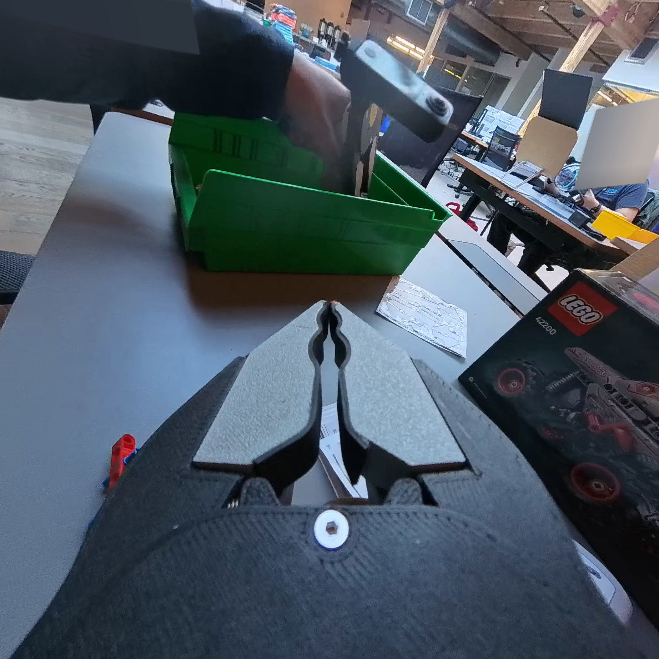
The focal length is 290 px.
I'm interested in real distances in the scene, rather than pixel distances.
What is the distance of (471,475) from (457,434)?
1.1 cm

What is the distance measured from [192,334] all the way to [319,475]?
146 mm

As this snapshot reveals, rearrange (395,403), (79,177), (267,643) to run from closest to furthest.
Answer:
(267,643) → (395,403) → (79,177)

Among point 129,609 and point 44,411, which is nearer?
point 129,609

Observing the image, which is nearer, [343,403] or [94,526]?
[94,526]

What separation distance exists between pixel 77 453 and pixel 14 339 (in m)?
0.095

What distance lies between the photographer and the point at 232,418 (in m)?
0.075

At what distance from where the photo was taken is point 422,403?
0.079 m

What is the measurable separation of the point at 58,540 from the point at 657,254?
0.502m

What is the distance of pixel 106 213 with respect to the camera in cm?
30.4

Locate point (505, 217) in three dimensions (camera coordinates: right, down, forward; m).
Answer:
(1.300, -0.819, 2.125)

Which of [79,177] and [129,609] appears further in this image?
[79,177]

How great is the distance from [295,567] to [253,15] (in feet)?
2.313

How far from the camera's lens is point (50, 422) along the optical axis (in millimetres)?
161

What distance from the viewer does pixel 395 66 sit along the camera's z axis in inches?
11.06

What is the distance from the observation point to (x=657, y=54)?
4911 millimetres

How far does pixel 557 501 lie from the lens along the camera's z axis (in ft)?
0.756

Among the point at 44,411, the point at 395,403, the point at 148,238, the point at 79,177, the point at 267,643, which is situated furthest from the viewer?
the point at 79,177

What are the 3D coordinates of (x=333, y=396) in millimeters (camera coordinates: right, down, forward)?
(3, 55, 235)

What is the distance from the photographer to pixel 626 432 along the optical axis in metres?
0.191

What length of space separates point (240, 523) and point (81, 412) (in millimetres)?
178

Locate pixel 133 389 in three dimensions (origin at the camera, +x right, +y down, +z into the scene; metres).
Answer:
(-0.128, 0.039, 0.188)

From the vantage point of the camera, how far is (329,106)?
1.064ft
